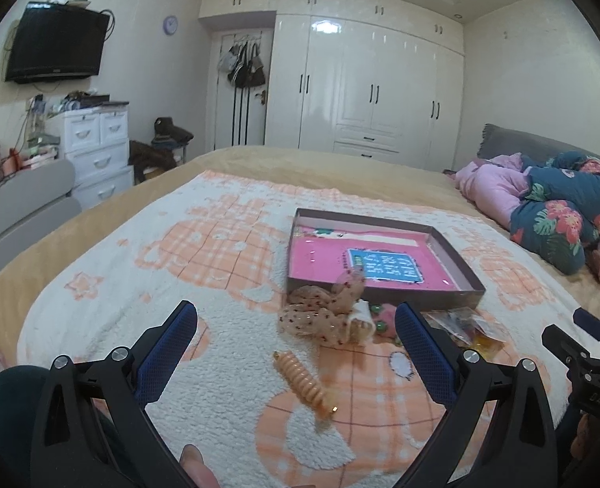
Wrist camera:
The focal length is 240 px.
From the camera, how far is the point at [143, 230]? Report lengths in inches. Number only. 15.0
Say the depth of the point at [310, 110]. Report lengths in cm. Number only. 240.7
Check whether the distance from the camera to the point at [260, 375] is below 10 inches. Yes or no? Yes
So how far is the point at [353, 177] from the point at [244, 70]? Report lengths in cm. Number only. 268.1
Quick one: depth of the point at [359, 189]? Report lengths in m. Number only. 0.814
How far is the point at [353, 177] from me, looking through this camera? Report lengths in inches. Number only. 38.7
